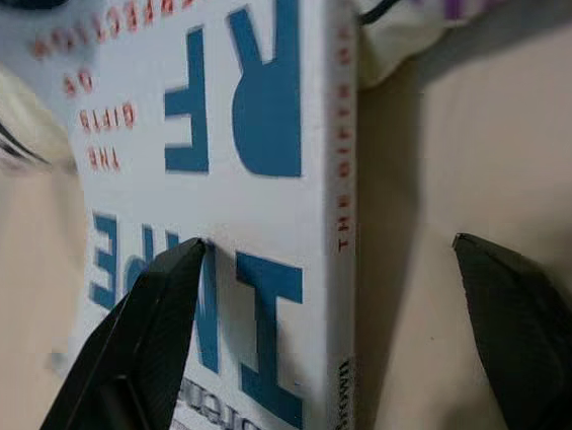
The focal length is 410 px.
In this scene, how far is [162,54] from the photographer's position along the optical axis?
11.3 centimetres

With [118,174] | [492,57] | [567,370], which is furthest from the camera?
[118,174]

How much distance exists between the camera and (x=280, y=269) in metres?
0.098

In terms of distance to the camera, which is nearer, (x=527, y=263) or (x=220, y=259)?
(x=527, y=263)

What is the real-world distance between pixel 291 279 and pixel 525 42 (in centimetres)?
7.3

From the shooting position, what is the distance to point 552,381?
6.7 centimetres

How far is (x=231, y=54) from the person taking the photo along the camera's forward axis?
0.316 feet

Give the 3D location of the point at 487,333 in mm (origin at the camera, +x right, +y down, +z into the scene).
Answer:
(42, 25, 86)

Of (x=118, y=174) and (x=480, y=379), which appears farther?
(x=118, y=174)

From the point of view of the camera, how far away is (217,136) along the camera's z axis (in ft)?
0.343

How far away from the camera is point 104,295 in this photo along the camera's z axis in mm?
160

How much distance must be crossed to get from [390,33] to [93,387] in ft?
0.274

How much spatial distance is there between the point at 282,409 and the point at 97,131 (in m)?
0.108

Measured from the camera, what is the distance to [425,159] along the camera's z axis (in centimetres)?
10.3

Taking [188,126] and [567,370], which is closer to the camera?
[567,370]

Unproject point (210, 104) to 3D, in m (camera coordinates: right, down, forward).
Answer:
(-0.019, -0.028, 0.104)

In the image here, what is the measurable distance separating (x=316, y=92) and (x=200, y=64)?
3.8 cm

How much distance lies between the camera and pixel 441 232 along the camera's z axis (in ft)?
0.334

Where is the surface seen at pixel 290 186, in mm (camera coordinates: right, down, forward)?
(1, -6, 91)

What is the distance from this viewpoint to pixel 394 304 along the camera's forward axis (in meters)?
0.109

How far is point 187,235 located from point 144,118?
1.50 inches

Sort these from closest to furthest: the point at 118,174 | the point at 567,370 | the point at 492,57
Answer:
the point at 567,370 → the point at 492,57 → the point at 118,174

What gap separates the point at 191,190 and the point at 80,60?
66 millimetres
